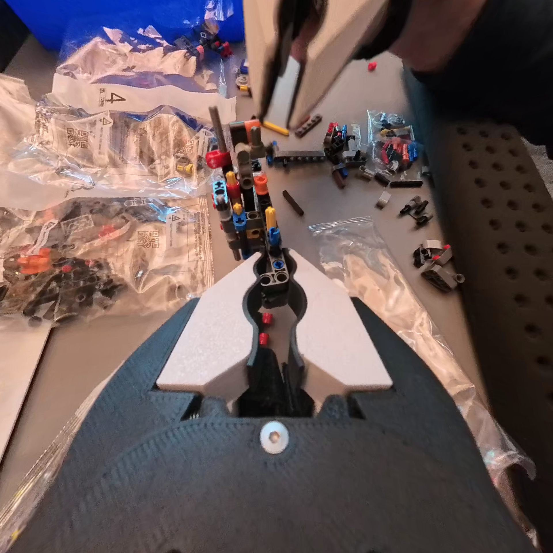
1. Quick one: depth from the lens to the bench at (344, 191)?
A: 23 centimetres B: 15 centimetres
A
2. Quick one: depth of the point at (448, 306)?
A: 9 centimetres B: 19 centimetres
B
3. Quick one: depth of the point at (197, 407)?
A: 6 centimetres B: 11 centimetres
A
